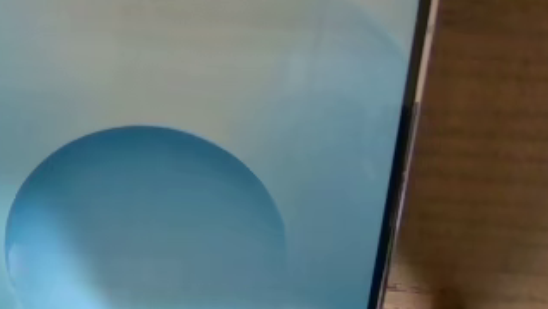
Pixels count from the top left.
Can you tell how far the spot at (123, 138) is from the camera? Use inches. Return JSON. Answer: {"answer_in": 2.9}
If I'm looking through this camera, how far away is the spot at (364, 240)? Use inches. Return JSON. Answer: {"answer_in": 3.4}
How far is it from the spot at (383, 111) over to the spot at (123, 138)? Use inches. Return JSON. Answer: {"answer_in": 1.4}
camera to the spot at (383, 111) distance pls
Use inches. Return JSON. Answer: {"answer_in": 3.1}
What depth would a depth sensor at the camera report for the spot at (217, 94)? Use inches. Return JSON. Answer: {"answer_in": 3.0}
